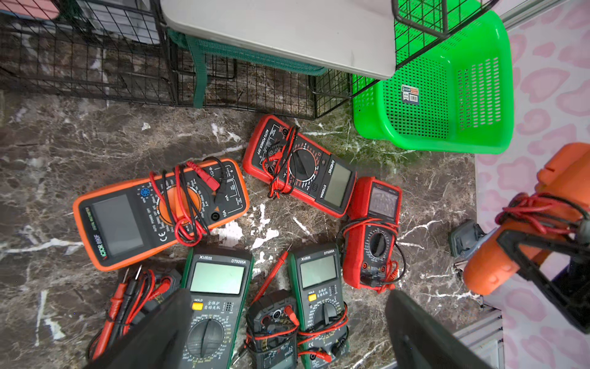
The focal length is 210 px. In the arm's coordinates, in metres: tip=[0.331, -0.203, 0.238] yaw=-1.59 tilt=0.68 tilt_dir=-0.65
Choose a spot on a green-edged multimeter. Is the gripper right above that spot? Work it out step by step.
Green-edged multimeter: at (218, 269)
Where the gripper would land: (222, 232)
Gap right in the picture ≈ -0.007 m
Gap up in the picture ≈ -0.042 m
Picture right, in the arm's axes = (cos(yaw), sin(yaw)) = (cos(-1.59), sin(-1.59)) = (-0.019, -1.000)
Picture up, in the arm's axes = (-sin(yaw), cos(yaw)) = (1.000, -0.019)
Move = gap right × picture right + gap up × picture up = -0.007 × (-0.019, -1.000) + (-0.042) × (1.000, -0.019) = (-0.042, 0.008) m
New position = tip + move = (0.331, -0.203) + (-0.042, 0.008) = (0.289, -0.195) m
Length of the move = √((-0.042)² + 0.008²) = 0.043 m
Lined up (within 0.02 m)? 0.043 ≥ 0.02, so no
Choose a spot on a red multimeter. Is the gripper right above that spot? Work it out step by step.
Red multimeter: at (281, 152)
Where the gripper would land: (222, 232)
Gap right in the picture ≈ 0.070 m
Gap up in the picture ≈ 0.102 m
Picture right, in the arm's axes = (cos(yaw), sin(yaw)) = (cos(-1.59), sin(-1.59)) = (-0.019, -1.000)
Picture up, in the arm's axes = (-sin(yaw), cos(yaw)) = (1.000, -0.019)
Move = gap right × picture right + gap up × picture up = 0.070 × (-0.019, -1.000) + 0.102 × (1.000, -0.019) = (0.101, -0.072) m
New position = tip + move = (0.331, -0.203) + (0.101, -0.072) = (0.432, -0.275) m
Length of the move = √(0.101² + (-0.072)²) = 0.124 m
Lined up (within 0.02 m)? 0.124 ≥ 0.02, so no
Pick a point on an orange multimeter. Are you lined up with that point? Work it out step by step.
Orange multimeter: at (123, 222)
Where the gripper would land: (222, 232)
Gap right in the picture ≈ -0.105 m
Gap up in the picture ≈ 0.022 m
Picture right, in the arm's axes = (cos(yaw), sin(yaw)) = (cos(-1.59), sin(-1.59)) = (-0.019, -1.000)
Picture up, in the arm's axes = (-sin(yaw), cos(yaw)) = (1.000, -0.019)
Move = gap right × picture right + gap up × picture up = -0.105 × (-0.019, -1.000) + 0.022 × (1.000, -0.019) = (0.024, 0.105) m
New position = tip + move = (0.331, -0.203) + (0.024, 0.105) = (0.355, -0.098) m
Length of the move = √(0.024² + 0.105²) = 0.108 m
Lined up (within 0.02 m)? 0.108 ≥ 0.02, so no
